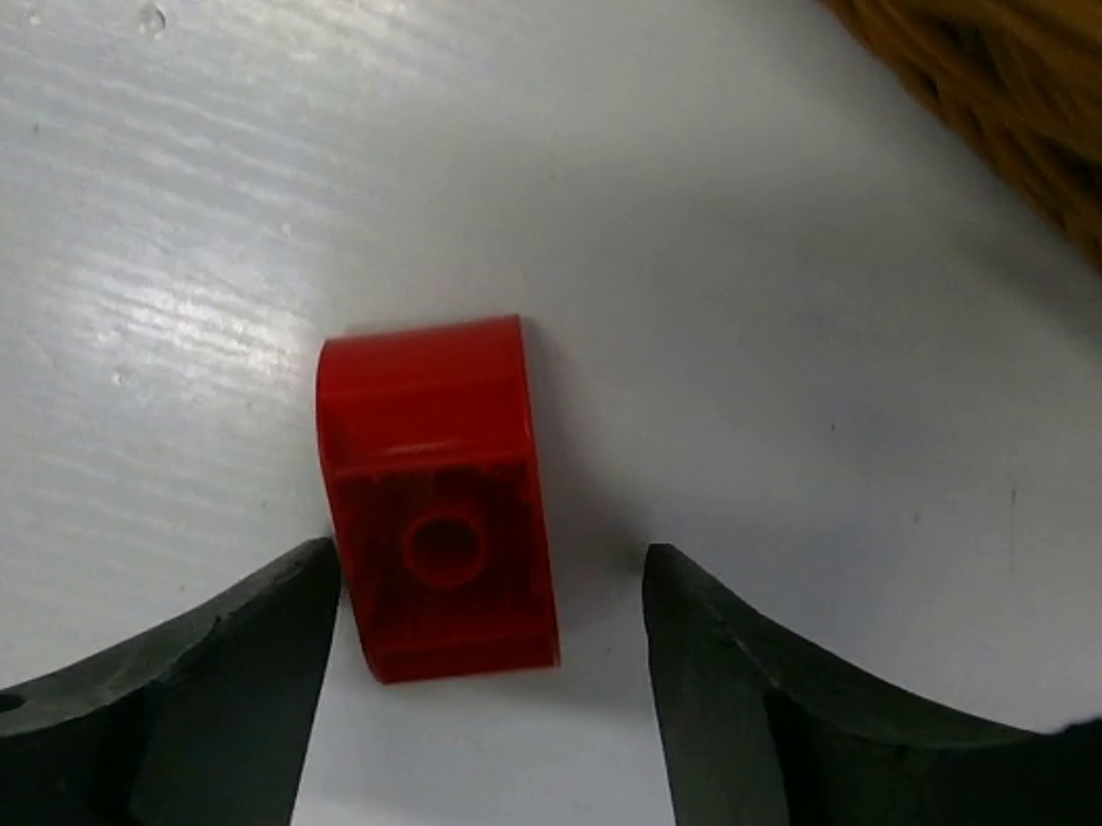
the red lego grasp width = 0.032 m
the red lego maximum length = 0.058 m
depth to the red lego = 0.124 m
